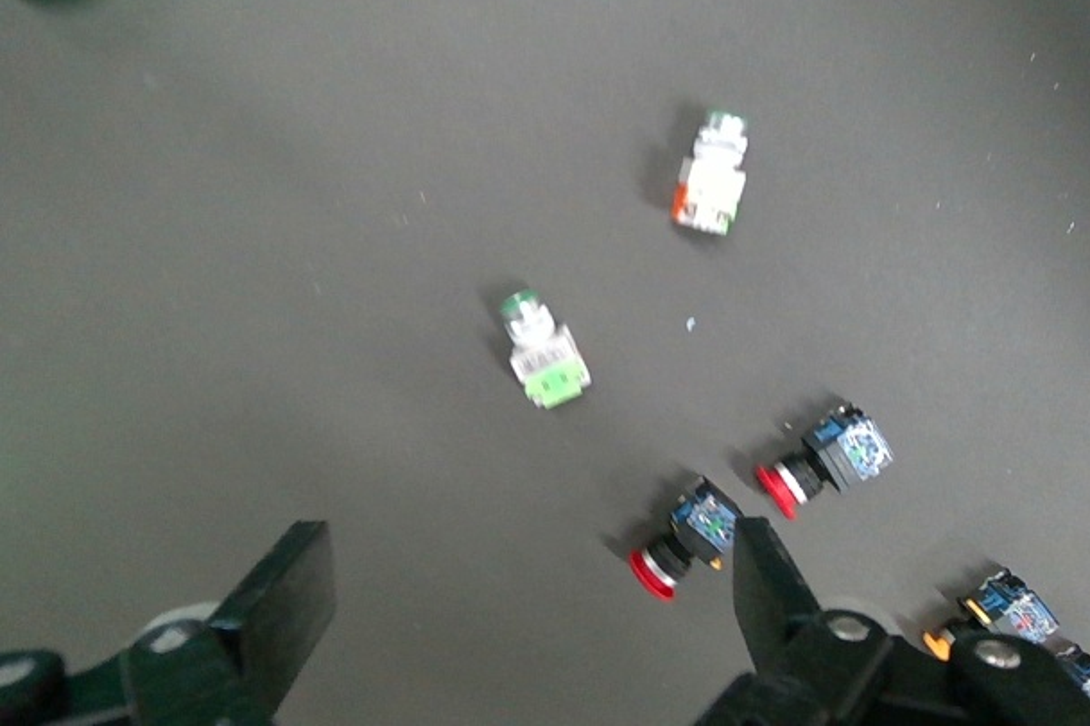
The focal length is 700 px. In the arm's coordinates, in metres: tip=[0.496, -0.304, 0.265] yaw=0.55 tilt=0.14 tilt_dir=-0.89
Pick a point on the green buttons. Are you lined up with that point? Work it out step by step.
Green buttons: at (542, 352)
Going straight down, the gripper lands at: (553, 315)
Gap right in the picture ≈ -0.007 m
Gap up in the picture ≈ -0.019 m
Picture right, in the arm's axes = (cos(yaw), sin(yaw)) = (cos(0.55), sin(0.55)) = (0.853, 0.523)
Picture up, in the arm's axes = (-sin(yaw), cos(yaw)) = (-0.523, 0.853)
Move = gap right × picture right + gap up × picture up = -0.007 × (0.853, 0.523) + (-0.019) × (-0.523, 0.853) = (0.004, -0.020) m
Goal = tip + move = (0.496, -0.304) + (0.004, -0.020) = (0.500, -0.324) m
Distance to move = √(0.004² + (-0.020)²) = 0.02040 m
Lined up (within 0.02 m)? 0.02040 ≥ 0.02, so no
